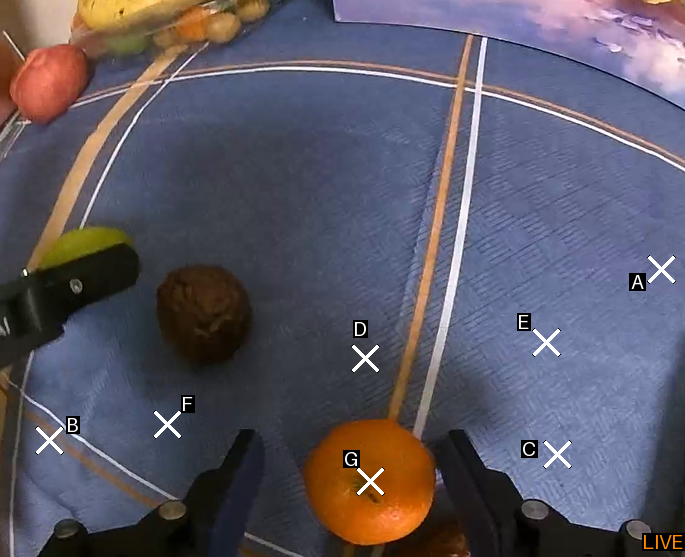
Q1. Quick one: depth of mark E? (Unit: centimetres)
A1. About 11.9 cm.

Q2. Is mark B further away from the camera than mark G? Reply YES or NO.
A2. YES.

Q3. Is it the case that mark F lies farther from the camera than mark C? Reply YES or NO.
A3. YES.

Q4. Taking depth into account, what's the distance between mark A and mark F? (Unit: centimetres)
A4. About 22.0 cm.

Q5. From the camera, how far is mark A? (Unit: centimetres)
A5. About 12.1 cm.

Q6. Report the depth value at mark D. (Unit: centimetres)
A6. About 12.8 cm.

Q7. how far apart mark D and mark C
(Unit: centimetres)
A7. About 7.8 cm.

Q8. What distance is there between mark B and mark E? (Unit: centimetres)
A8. About 23.1 cm.

